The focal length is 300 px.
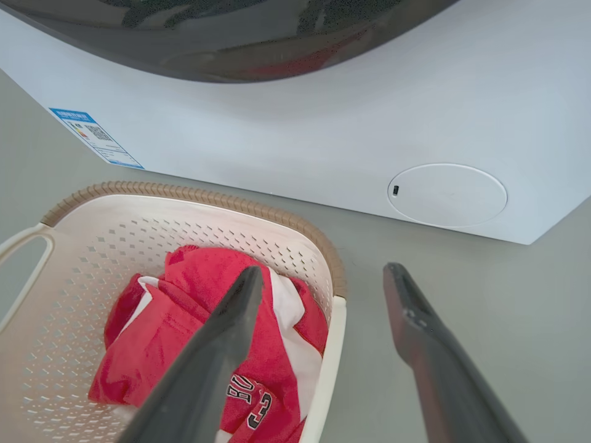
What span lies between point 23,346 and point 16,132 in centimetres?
49.5

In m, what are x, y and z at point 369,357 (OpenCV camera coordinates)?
(0.079, 0.143, 0.314)

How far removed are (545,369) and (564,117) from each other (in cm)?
25.3

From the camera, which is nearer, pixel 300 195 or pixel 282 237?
pixel 282 237

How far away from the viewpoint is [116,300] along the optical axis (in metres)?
0.345

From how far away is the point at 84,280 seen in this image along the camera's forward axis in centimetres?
32.6

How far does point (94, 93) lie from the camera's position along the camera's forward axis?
1.024ft

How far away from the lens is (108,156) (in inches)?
18.45

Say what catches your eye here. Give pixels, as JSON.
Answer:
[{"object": "white washing machine", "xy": [293, 123]}, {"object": "round cover", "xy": [447, 194]}]

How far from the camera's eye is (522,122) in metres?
0.176

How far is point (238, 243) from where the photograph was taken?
31.0 cm

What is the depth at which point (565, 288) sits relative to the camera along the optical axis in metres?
0.298

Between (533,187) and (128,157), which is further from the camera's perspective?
(128,157)

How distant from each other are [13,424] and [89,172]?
1.174 feet

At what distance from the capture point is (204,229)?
1.032 feet

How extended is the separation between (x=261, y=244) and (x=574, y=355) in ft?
1.080

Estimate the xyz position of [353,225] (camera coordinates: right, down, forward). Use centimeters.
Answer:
(7.4, 0.5, 37.6)

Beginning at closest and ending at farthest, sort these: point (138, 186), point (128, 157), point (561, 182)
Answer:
point (561, 182)
point (138, 186)
point (128, 157)
